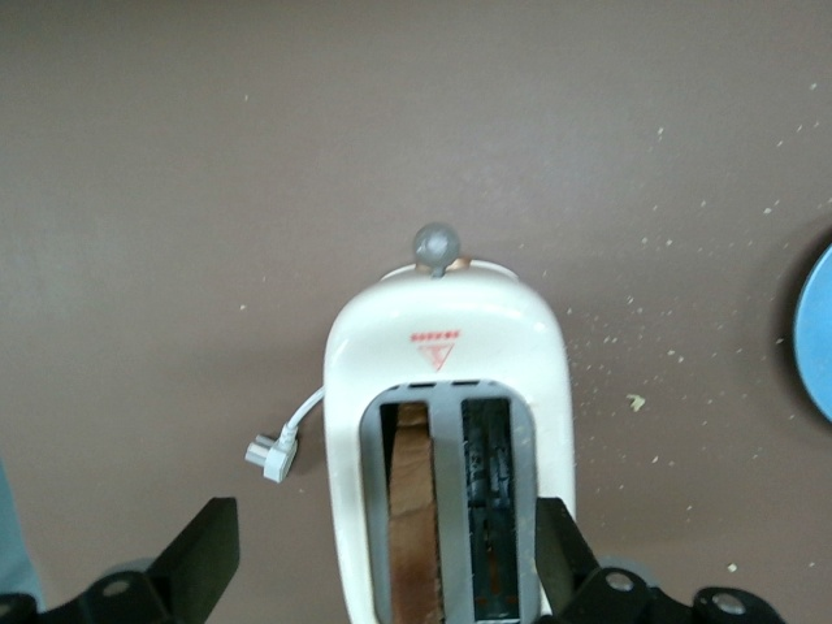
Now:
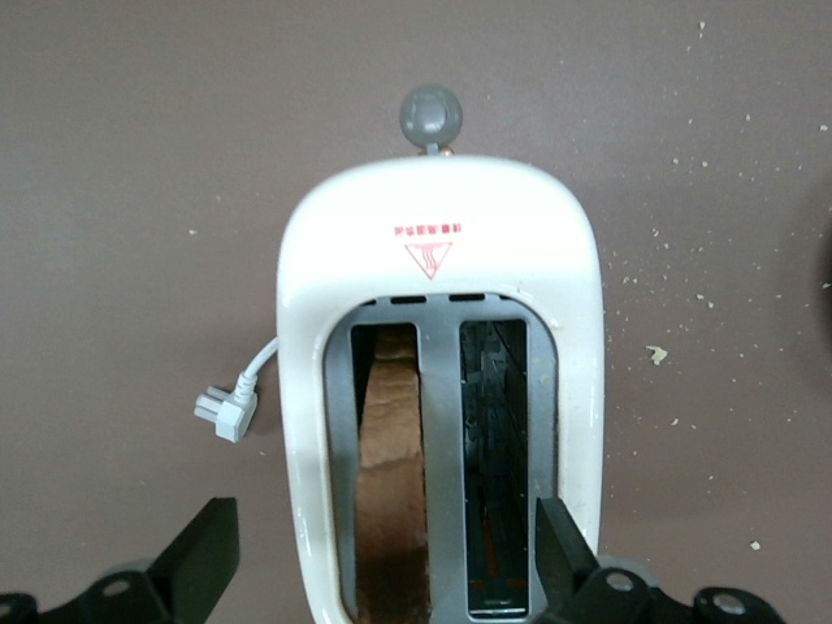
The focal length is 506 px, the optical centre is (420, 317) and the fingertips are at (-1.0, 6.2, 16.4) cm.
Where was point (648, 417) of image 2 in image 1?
[631, 456]
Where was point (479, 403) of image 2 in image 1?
[479, 455]
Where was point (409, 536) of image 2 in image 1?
[426, 564]
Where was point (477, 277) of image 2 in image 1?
[472, 369]
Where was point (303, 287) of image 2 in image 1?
[344, 379]
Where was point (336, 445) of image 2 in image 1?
[370, 495]
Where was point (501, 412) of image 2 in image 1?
[496, 462]
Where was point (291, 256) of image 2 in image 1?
[336, 356]
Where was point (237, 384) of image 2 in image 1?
[281, 433]
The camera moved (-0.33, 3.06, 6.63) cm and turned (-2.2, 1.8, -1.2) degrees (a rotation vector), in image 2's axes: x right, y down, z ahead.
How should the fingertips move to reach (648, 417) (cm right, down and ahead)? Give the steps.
Same point in image 1: (631, 456)
Lens distortion: small
Corrected for the turn = (631, 456) rotated by (2.2, -1.8, 1.2) degrees = (608, 438)
Shift in x = 608 - 648 = -40 px
Pixels from centre = 608 - 420 = 188 px
Depth = (focal length * move right - pixels from centre * move ahead) / shift = (506 * (-0.33) - 188 * 6.63) / (-40) = (-166.98 - 1246.44) / (-40) = -1413.42 / (-40) = 35.3 cm
Right of the camera = (x - centre x) * depth / focal length = (648 - 420) * 35.3 / 506 = 15.9 cm
Down from the camera = (y - centre y) * depth / focal length = (417 - 317) * 35.3 / 506 = 7.0 cm
From the fingertips = (right, down, depth) - fingertips = (15.9, 7.0, 35.3) - (-1.0, 6.2, 16.4) = (16.9, 0.8, 18.9) cm
Between the fingers? no
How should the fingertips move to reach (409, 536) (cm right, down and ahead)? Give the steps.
Same point in image 1: (426, 564)
Lens distortion: small
Corrected for the turn = (426, 564) rotated by (2.2, -1.8, 1.2) degrees = (405, 540)
Shift in x = 405 - 409 = -4 px, too small to triangulate
Estimated depth ≈ 13.0 cm
Right of the camera = (x - centre x) * depth / focal length = (409 - 420) * 13.0 / 506 = -0.3 cm
Down from the camera = (y - centre y) * depth / focal length = (536 - 317) * 13.0 / 506 = 5.6 cm
From the fingertips = (right, down, depth) - fingertips = (-0.3, 5.6, 13.0) - (-1.0, 6.2, 16.4) = (0.7, -0.6, -3.4) cm
Between the fingers? maybe
